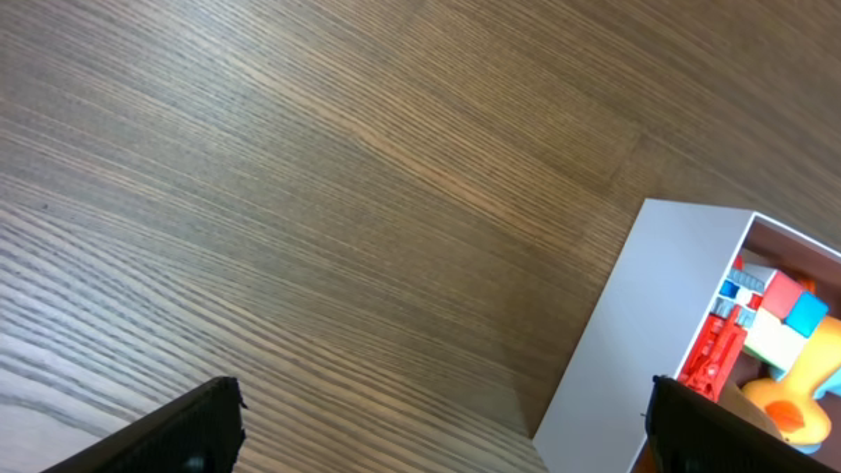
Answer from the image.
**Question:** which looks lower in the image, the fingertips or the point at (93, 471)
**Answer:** the point at (93, 471)

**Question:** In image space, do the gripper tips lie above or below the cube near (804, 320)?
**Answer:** below

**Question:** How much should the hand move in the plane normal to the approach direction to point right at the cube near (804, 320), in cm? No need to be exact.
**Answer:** right by 22 centimeters, down by 10 centimeters

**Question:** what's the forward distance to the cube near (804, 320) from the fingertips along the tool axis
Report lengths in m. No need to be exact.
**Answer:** approximately 0.16 meters

